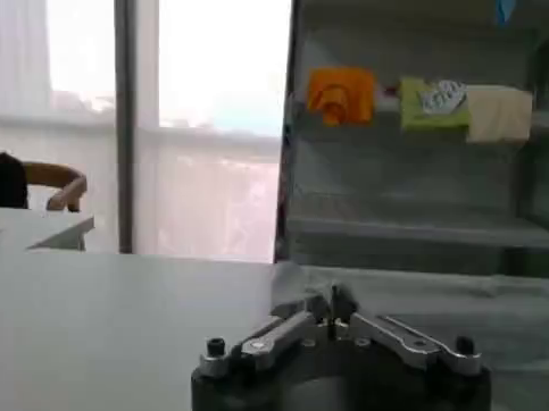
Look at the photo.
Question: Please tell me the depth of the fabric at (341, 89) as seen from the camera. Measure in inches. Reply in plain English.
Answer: The camera is separated from the fabric at (341, 89) by 39.5 in.

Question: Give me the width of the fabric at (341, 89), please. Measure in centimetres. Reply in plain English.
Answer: The width of the fabric at (341, 89) is 17.7 cm.

